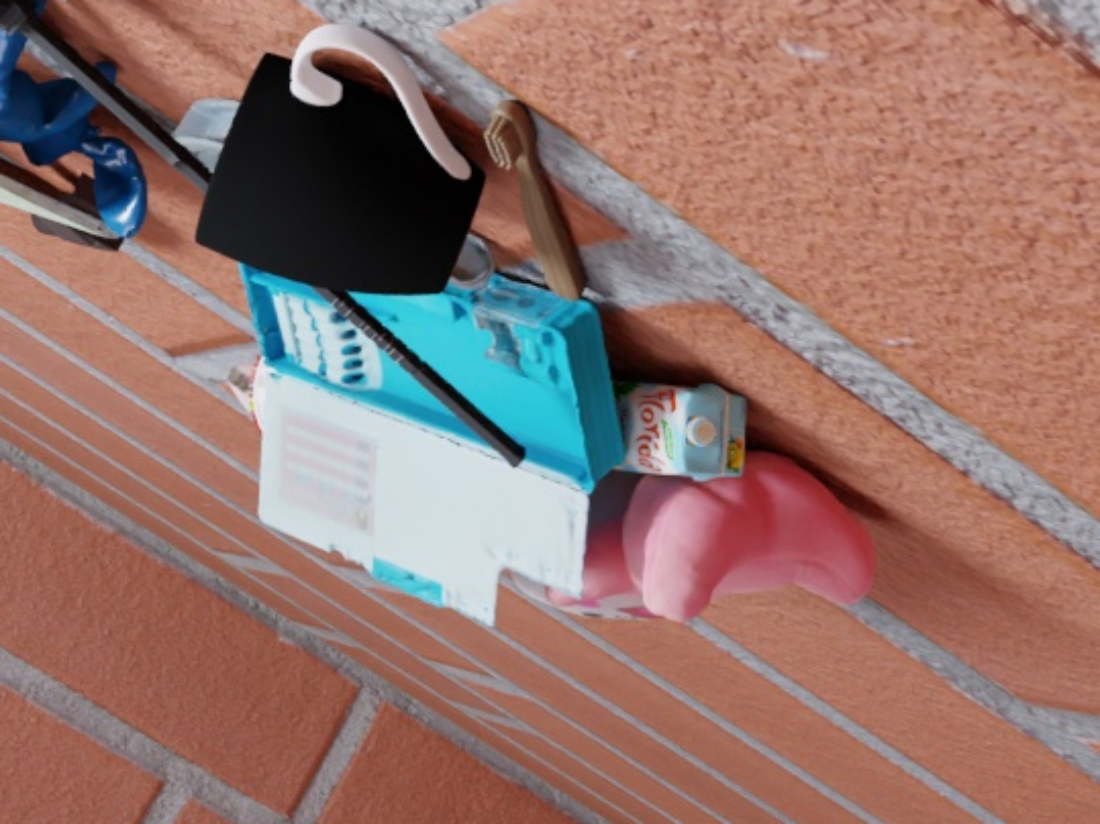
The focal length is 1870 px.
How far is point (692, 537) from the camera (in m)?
0.911
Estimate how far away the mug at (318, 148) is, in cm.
73.8
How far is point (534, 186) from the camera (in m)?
0.749
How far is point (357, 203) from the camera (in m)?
0.827
